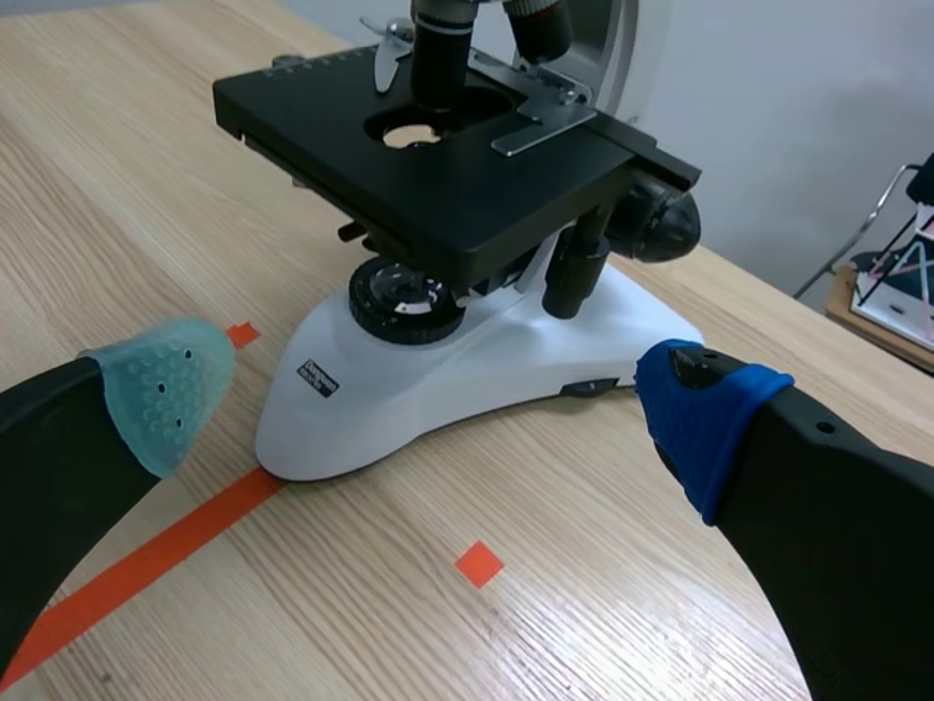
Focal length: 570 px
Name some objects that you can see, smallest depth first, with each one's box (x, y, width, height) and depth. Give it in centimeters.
- white and black microscope: [215, 0, 487, 480]; 20.0 cm
- orange tape: [0, 467, 280, 225]; 24.8 cm
- orange tape: [455, 540, 48, 49]; 30.1 cm
- orange tape: [226, 323, 34, 26]; 37.6 cm

